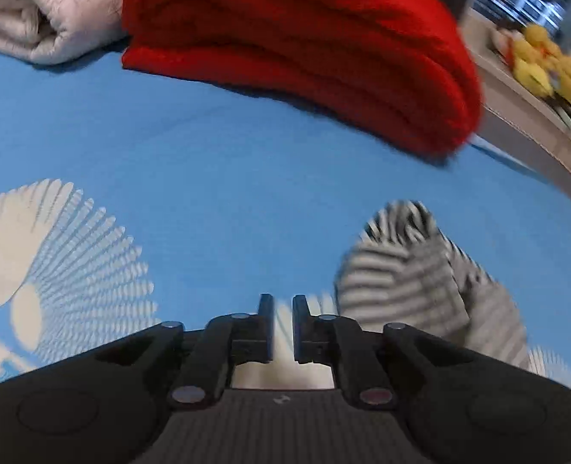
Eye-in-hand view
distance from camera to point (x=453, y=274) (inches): 11
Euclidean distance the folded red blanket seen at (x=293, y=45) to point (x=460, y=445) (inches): 17
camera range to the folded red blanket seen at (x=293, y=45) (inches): 14
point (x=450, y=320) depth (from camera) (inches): 10
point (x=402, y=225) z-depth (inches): 13
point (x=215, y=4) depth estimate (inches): 12
